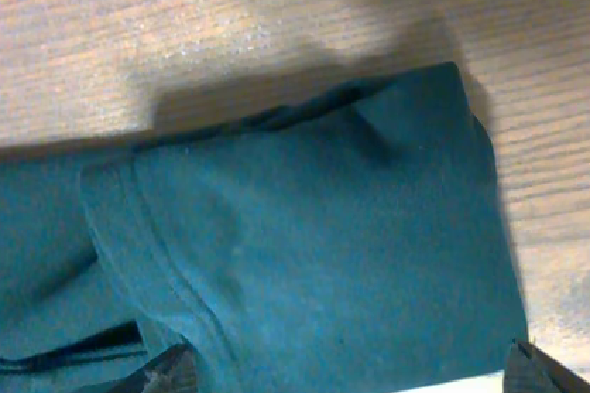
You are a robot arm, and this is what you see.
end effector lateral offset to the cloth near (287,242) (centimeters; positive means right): -2.4
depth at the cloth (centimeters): 18.1
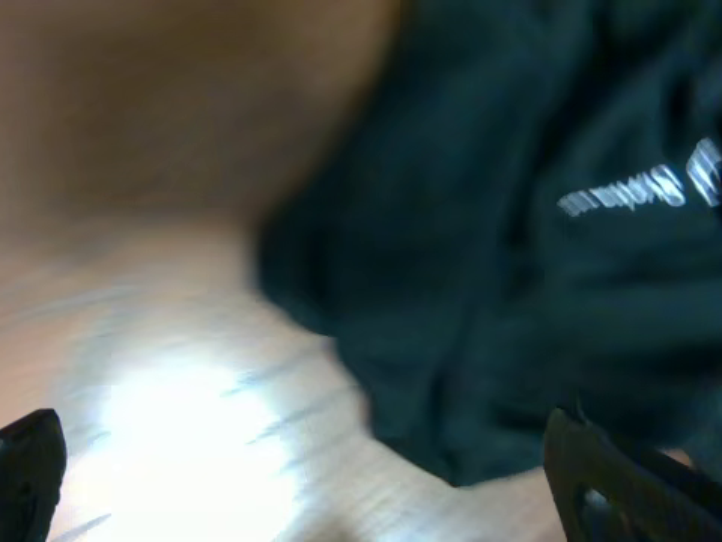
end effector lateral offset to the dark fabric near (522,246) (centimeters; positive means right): +9.1
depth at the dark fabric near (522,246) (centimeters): 20.0
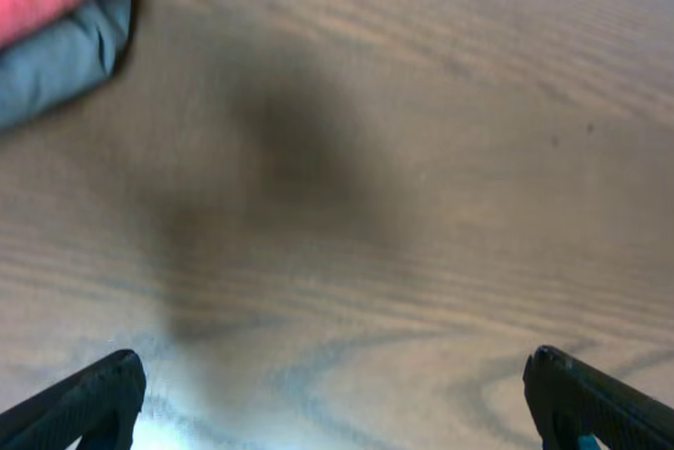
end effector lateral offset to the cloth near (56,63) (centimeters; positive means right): -12.7
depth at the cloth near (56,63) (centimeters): 18.2
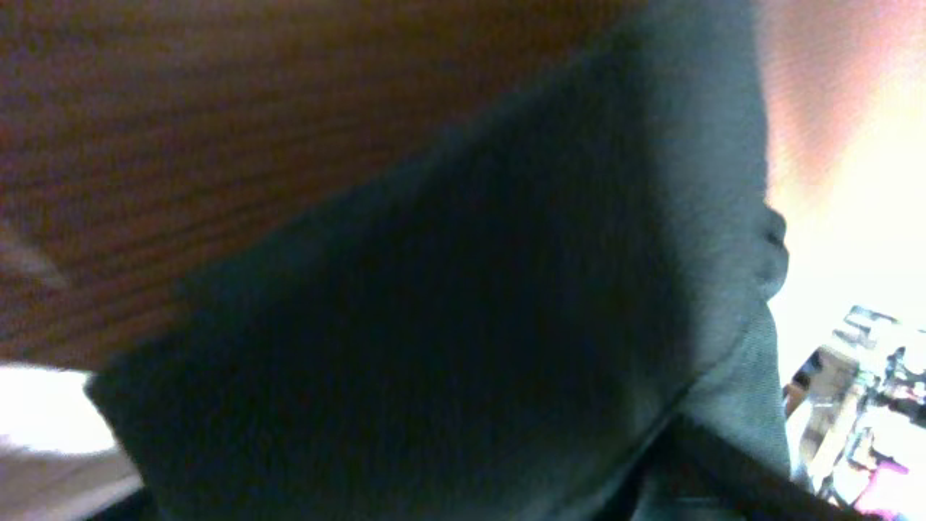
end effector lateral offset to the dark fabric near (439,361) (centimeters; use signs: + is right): -0.5
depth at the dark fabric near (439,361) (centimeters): 9.1
